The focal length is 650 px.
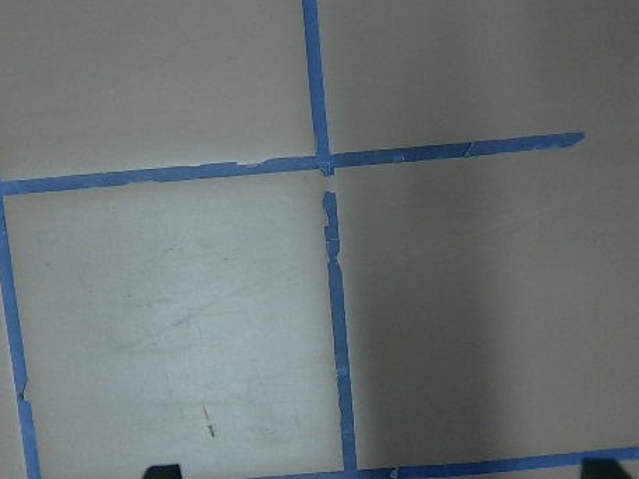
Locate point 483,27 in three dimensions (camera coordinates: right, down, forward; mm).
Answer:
(115, -149, 454)

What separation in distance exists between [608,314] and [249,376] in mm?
271

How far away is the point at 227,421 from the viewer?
492 mm

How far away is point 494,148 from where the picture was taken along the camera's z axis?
46.4 centimetres

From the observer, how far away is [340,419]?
0.490 m

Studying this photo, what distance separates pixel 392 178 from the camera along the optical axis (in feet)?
1.534

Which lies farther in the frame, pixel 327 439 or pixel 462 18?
pixel 327 439

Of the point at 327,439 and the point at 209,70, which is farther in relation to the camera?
the point at 327,439

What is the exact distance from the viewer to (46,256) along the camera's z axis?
1.569ft

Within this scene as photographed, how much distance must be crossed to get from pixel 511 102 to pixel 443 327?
0.557 ft

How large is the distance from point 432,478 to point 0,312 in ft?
1.143

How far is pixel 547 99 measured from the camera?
0.459 m

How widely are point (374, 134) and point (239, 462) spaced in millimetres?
267

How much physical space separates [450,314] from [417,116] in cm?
14.7

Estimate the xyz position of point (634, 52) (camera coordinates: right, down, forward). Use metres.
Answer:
(0.222, -0.132, 0.454)

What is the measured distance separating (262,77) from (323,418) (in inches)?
10.08

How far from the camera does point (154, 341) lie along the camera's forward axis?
48.5 cm

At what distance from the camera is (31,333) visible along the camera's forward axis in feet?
1.593

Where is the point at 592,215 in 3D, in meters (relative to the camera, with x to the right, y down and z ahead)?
(0.198, -0.017, 0.469)

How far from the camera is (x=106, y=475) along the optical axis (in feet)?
1.636
